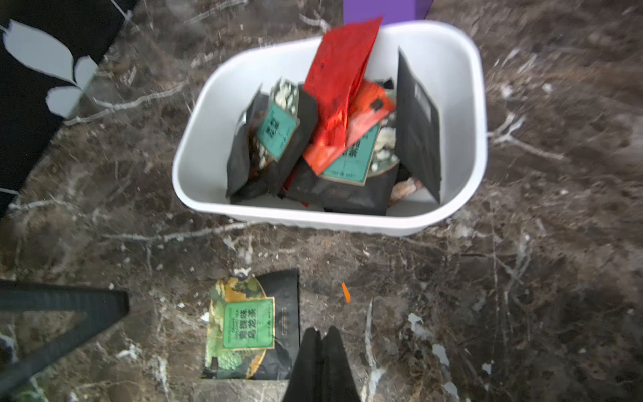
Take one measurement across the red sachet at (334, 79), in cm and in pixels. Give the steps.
True size ≈ 10.4 cm
Edges: (316, 144), (351, 24)
Size in pixels = √((351 − 316)² + (144 − 24)²) = 125 px
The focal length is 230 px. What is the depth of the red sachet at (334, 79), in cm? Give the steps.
Depth = focal length × true size / size in pixels = 230 × 10.4 / 125 = 19.1 cm
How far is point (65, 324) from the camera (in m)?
0.262
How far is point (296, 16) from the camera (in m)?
0.343
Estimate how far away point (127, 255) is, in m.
0.271
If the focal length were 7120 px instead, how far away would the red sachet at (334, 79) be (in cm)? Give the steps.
Depth = focal length × true size / size in pixels = 7120 × 10.4 / 125 = 592.4 cm
